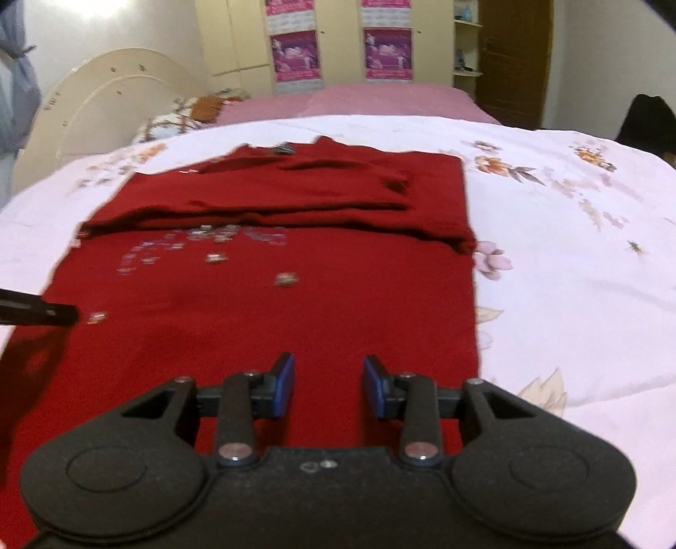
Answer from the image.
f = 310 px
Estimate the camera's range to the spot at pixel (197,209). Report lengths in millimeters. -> approximately 282 millimeters
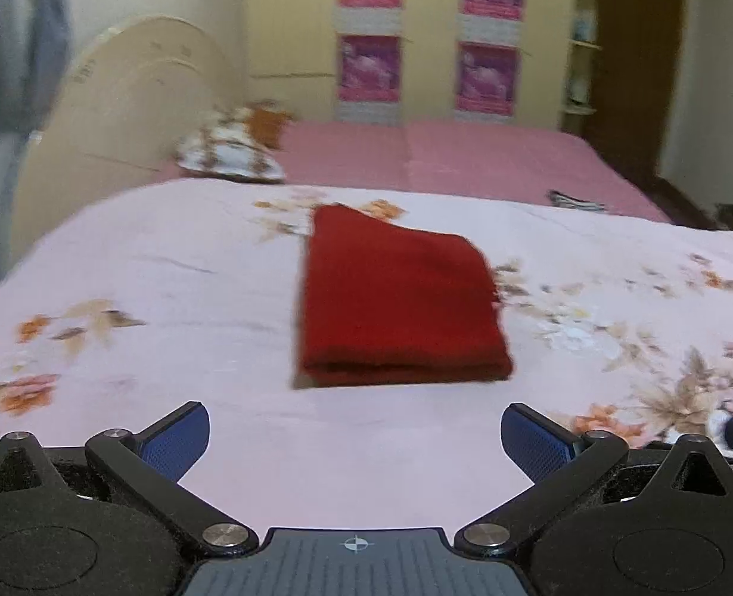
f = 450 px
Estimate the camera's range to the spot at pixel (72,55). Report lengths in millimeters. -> approximately 978 millimeters
